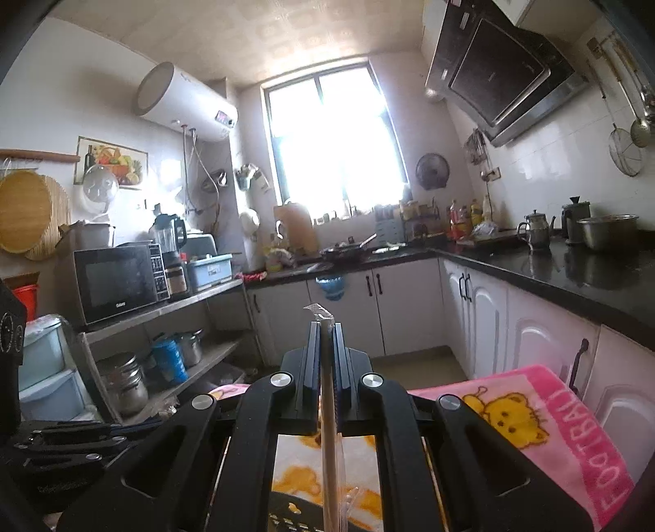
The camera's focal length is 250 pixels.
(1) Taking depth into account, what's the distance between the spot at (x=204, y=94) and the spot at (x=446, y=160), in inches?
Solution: 75.9in.
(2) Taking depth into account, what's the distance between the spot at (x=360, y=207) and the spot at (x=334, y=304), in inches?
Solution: 36.3in.
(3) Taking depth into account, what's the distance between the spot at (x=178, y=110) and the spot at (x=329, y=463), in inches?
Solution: 72.1in.
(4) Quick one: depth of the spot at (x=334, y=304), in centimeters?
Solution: 154.4cm.
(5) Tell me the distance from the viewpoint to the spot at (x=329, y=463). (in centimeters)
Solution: 9.6cm.
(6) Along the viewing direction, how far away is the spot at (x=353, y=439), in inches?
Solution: 13.8in.
